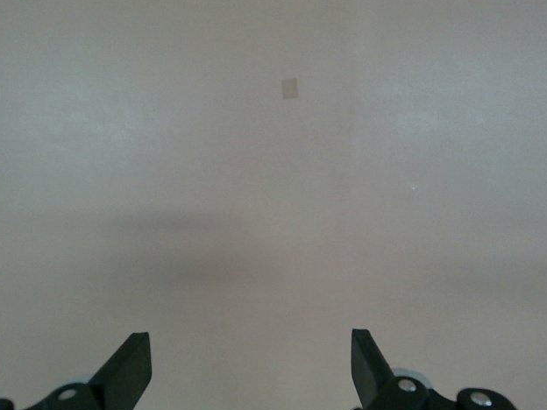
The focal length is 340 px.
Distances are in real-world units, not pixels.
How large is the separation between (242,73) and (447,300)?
49.0 cm

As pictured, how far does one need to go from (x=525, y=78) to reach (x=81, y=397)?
2.062ft

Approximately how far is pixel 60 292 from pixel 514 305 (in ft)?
2.522

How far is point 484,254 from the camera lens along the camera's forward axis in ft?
1.751

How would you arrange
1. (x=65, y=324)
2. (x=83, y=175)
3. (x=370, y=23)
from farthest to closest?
(x=65, y=324), (x=83, y=175), (x=370, y=23)

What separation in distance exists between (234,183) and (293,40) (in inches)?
9.24

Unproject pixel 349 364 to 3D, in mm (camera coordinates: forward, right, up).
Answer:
(577, 130, -273)

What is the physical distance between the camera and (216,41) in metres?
0.519

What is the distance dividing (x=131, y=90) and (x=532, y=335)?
0.759 metres

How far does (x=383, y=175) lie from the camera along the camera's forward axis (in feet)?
1.734

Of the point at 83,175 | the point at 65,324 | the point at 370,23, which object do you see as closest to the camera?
the point at 370,23

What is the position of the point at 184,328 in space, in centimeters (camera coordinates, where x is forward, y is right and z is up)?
(59.0, -15.6, -21.7)

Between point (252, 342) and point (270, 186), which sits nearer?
point (270, 186)

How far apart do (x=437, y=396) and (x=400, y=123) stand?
0.472m

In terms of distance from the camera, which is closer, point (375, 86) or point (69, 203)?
point (375, 86)

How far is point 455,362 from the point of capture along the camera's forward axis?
22.15 inches

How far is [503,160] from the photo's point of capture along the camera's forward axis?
0.512 m

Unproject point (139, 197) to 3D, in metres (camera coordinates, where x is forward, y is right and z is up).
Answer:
(0.563, -0.222, 0.012)

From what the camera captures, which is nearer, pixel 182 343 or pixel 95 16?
pixel 95 16

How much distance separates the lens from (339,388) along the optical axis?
1.919 feet

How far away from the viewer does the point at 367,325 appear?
22.23 inches

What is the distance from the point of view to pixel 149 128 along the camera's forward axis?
54.5cm

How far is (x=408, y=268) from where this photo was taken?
21.49 inches
